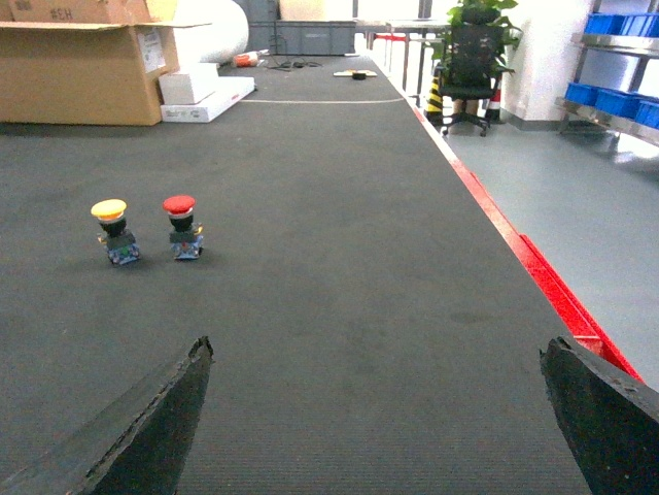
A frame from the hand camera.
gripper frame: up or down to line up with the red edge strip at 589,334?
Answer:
down
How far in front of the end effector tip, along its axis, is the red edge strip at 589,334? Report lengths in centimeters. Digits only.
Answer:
26.1
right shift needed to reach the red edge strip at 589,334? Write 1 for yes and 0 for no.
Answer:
1
